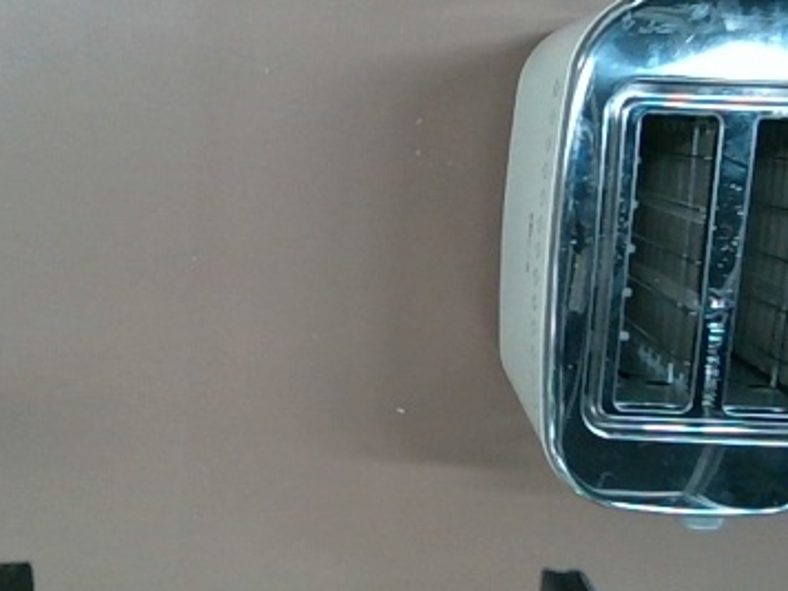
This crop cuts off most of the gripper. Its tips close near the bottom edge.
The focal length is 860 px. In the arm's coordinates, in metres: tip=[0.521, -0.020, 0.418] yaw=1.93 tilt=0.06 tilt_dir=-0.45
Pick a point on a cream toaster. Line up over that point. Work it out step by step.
Cream toaster: pixel (722, 251)
Where the gripper would land: (354, 267)
Error right in the picture ≈ 0.176 m
Error up in the picture ≈ 0.031 m
Picture right, in the arm's axes = (cos(yaw), sin(yaw)) = (cos(1.93), sin(1.93)) = (-0.352, 0.936)
Picture up, in the arm's axes = (-sin(yaw), cos(yaw)) = (-0.936, -0.352)
Move = error right × picture right + error up × picture up = 0.176 × (-0.352, 0.936) + 0.031 × (-0.936, -0.352) = (-0.091, 0.154) m
Goal = tip + move = (0.521, -0.020) + (-0.091, 0.154) = (0.430, 0.134) m
Length of the move = √((-0.091)² + 0.154²) = 0.179 m
Already lined up (within 0.02 m)? 0.179 ≥ 0.02, so no
